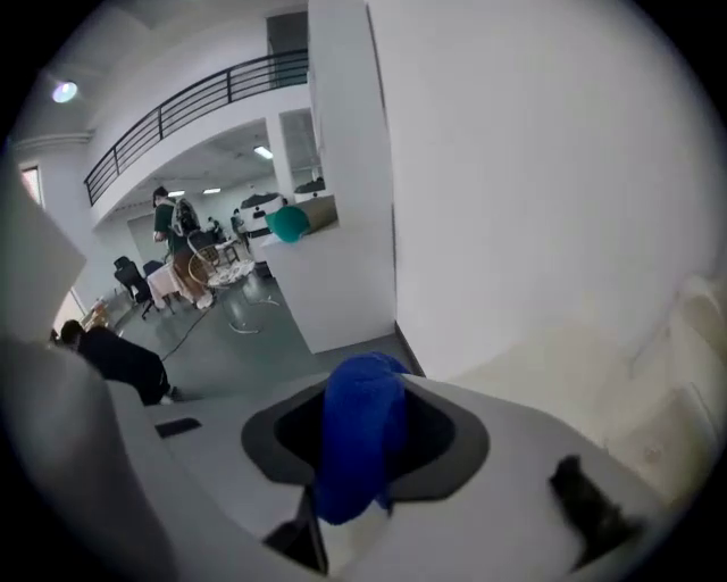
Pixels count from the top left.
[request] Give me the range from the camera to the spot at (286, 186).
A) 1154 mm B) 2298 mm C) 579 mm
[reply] B)
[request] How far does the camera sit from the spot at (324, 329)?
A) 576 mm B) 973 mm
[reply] B)
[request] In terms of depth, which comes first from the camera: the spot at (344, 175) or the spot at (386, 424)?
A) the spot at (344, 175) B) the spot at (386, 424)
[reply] B)
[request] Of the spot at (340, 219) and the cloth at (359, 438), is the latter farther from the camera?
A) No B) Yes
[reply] A)
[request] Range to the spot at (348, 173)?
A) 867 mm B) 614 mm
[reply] B)
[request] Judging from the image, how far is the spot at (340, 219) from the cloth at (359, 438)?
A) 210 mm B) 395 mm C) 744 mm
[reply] C)
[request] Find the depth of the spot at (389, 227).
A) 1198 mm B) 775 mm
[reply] B)
